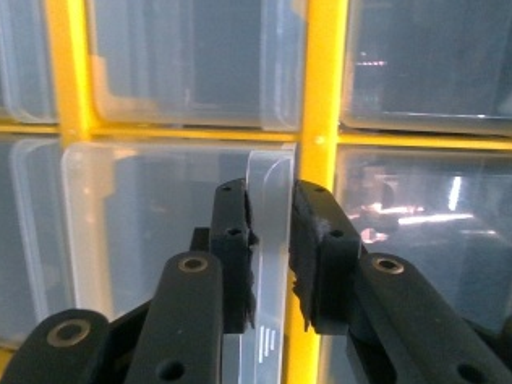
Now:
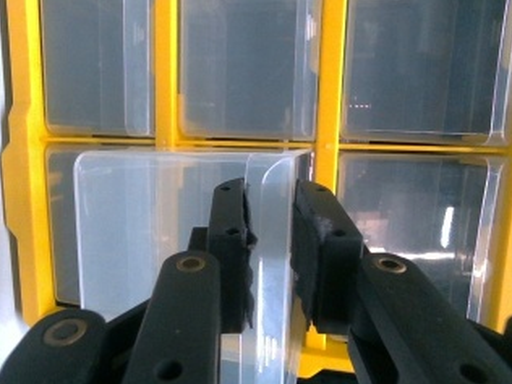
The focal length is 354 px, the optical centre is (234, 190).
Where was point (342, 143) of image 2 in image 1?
[341, 134]
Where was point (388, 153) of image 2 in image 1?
[409, 149]
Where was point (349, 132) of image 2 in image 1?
[352, 116]
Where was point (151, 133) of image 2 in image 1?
[52, 118]
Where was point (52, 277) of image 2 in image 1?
out of view
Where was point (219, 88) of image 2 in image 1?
[152, 48]
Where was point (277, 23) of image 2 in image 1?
out of view
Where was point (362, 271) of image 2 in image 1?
on the gripper
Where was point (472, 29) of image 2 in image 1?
out of view
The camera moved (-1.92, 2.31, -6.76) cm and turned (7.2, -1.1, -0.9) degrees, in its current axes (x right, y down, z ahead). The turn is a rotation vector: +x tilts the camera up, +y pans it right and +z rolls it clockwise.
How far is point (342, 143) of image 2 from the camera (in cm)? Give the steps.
Same point in image 1: (341, 134)
Lens distortion: small
With the camera's turn undone = (341, 134) rotated by (-7.2, 1.1, 0.9) degrees = (348, 180)
Shift in y = 180 − 143 = 37 px
Pixels from centre = 180 − 190 = -10 px
Depth = (focal length × move down − pixels from centre × move ahead) ÷ shift = (354 × 2.31 − (-10) × (-6.76)) ÷ 37 = (817.74 − 67.6) ÷ 37 = 750.14 ÷ 37 = 20.3 cm
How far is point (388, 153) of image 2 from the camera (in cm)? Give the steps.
Same point in image 1: (409, 149)
Lens distortion: small
With the camera's turn undone = (409, 149) rotated by (-7.2, 1.1, 0.9) degrees = (417, 196)
Shift in y = 196 − 153 = 43 px
Pixels from centre = 196 − 190 = 6 px
Depth = (focal length × move down − pixels from centre × move ahead) ÷ shift = (354 × 2.31 − 6 × (-6.76)) ÷ 43 = (817.74 − (-40.56)) ÷ 43 = 858.3 ÷ 43 = 20.0 cm
